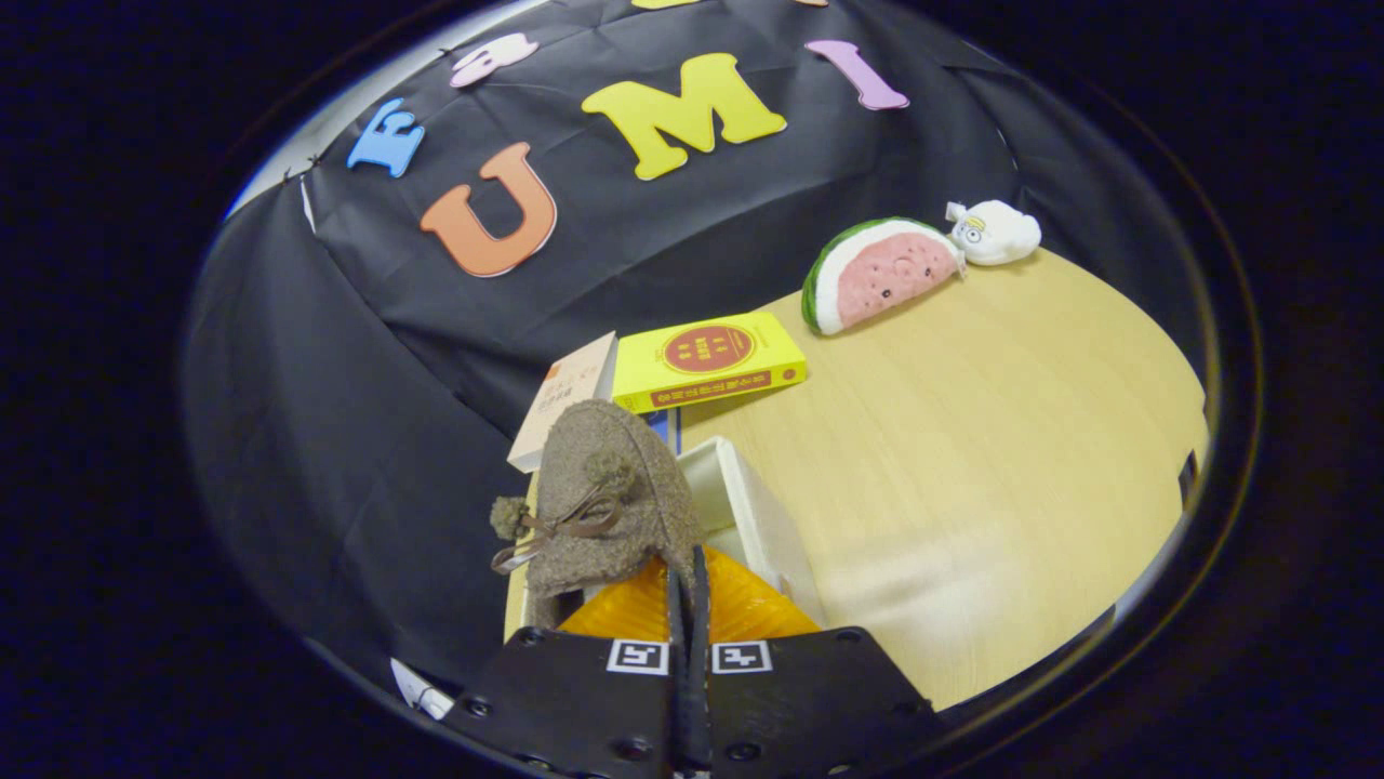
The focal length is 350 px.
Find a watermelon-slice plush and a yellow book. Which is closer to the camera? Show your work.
Watermelon-slice plush: pixel (891, 258), depth ≈ 43.0 cm
Yellow book: pixel (728, 355), depth ≈ 48.4 cm
Depths: 43.0 < 48.4
Answer: watermelon-slice plush
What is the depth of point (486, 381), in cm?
84.4
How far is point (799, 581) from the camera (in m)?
0.205
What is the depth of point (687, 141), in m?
0.532
